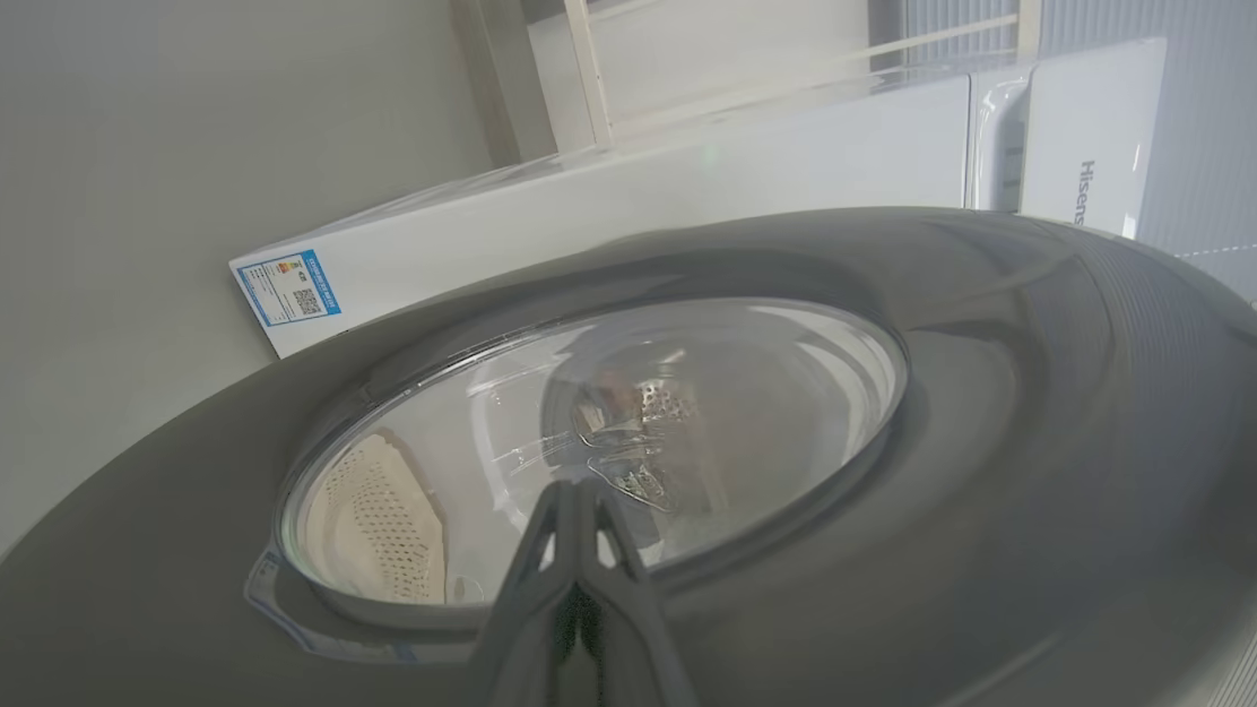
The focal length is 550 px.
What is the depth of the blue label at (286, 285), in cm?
59.1
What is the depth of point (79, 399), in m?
0.431
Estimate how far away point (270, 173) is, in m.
0.621
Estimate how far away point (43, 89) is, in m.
0.423
